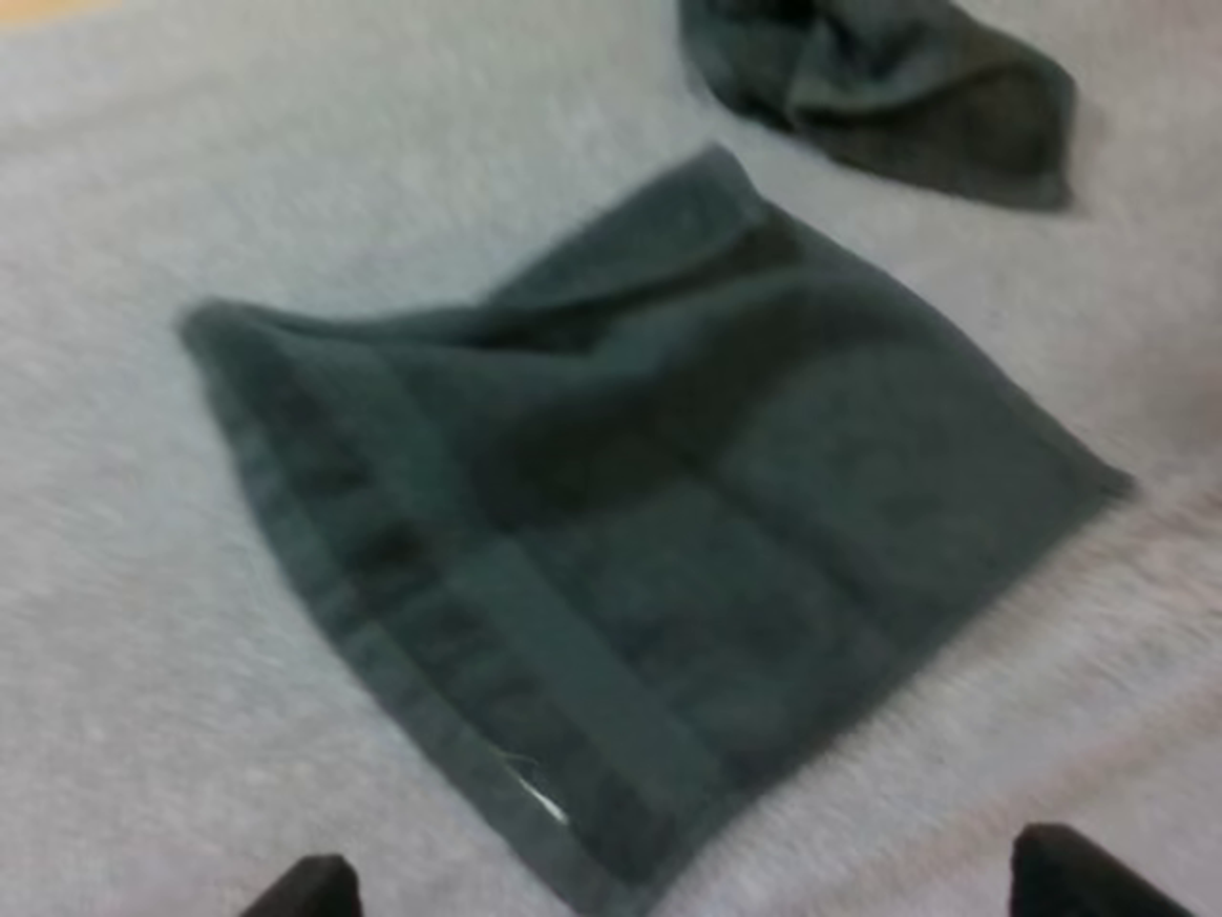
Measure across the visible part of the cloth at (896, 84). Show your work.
Real size: about 16.1 cm
Opposite edges: (684, 35), (1069, 124)
Size in the image = sqrt((1069 - 684)^2 + (124 - 35)^2) = 395 px
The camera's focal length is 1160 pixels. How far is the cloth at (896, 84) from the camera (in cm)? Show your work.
Depth = focal length * real size / size in the image = 1160 * 16.1 / 395 = 47.3 cm
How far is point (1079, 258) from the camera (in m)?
0.456
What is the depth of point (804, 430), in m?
0.405
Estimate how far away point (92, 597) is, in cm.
34.1
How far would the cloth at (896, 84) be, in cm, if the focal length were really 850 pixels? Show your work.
Depth = focal length * real size / size in the image = 850 * 16.1 / 395 = 34.6 cm
